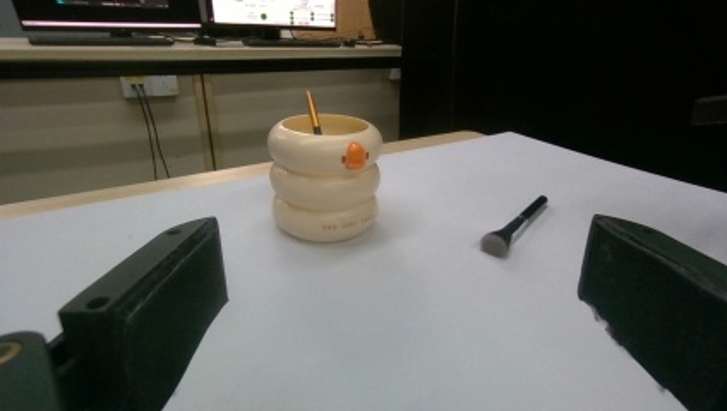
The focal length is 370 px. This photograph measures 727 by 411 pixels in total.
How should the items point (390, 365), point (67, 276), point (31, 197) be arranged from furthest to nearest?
point (31, 197) > point (67, 276) > point (390, 365)

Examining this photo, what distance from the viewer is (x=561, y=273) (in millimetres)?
313

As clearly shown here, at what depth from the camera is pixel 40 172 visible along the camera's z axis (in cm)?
117.6

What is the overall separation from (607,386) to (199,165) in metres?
1.526

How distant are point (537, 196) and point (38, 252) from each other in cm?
51.1

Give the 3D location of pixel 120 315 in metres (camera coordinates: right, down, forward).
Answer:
(-0.036, 0.017, 0.055)

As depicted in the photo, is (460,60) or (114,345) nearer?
(114,345)

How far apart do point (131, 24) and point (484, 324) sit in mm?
1770

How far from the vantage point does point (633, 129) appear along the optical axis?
1.052 m

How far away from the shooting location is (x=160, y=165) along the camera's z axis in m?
1.388

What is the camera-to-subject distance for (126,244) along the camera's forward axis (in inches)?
12.75

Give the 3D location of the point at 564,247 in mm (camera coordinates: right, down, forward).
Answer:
(191, 40, 351)

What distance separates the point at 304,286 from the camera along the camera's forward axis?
283mm

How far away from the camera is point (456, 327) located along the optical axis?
25.1cm

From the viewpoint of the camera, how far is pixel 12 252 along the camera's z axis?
1.005 feet

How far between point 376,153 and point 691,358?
0.274 metres

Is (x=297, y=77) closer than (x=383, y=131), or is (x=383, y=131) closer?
(x=297, y=77)

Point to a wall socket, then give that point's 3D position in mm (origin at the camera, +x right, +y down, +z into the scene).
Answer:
(148, 88), at (-733, -400, 1257)
